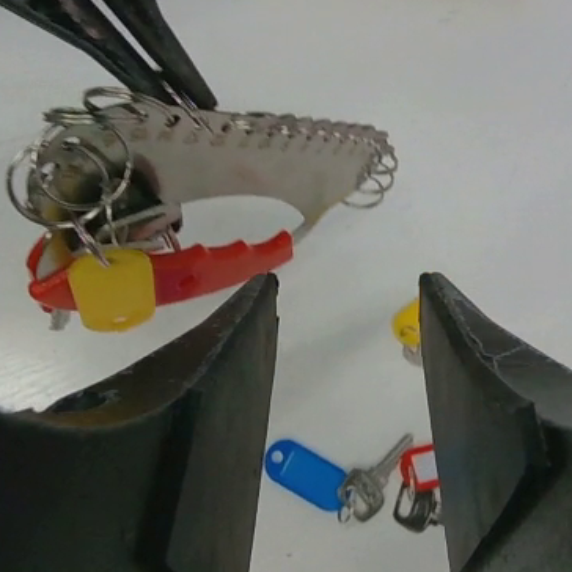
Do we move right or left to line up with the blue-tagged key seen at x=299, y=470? left
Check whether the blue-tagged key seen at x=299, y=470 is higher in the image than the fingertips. no
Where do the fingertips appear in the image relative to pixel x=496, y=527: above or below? above
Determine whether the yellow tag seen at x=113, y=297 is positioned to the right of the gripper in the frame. no
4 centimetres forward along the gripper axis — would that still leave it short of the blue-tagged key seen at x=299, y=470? no
